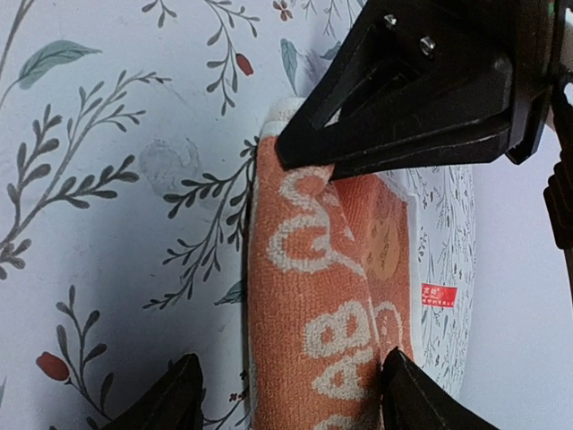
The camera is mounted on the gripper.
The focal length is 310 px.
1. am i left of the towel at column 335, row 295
Yep.
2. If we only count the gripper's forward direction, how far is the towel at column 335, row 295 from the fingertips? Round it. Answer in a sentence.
Only counting the approach direction, the towel at column 335, row 295 is forward of the fingertip plane by 1 cm.
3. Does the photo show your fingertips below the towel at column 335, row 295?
Yep.
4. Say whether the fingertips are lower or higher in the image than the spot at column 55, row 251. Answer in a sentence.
In the image, the fingertips appear lower than the spot at column 55, row 251.
